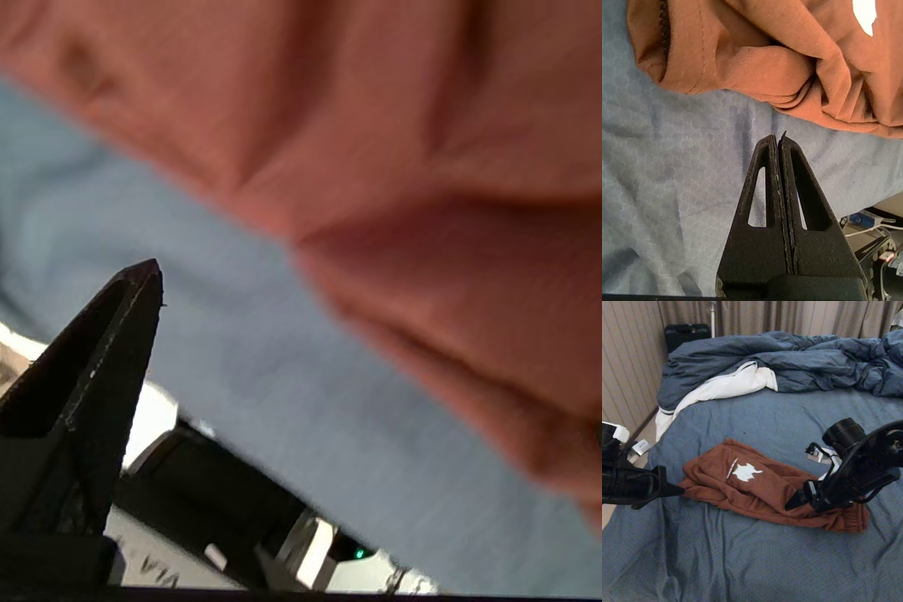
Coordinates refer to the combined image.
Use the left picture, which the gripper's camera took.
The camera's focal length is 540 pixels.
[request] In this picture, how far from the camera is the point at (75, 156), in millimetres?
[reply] approx. 191 mm
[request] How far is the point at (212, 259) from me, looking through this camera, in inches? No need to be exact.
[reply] approx. 7 in
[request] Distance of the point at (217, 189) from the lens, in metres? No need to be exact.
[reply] approx. 0.15 m
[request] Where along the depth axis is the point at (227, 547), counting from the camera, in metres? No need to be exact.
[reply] approx. 0.42 m
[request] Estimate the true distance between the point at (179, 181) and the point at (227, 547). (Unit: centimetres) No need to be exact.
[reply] approx. 34 cm
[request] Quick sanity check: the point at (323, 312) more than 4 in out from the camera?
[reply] yes
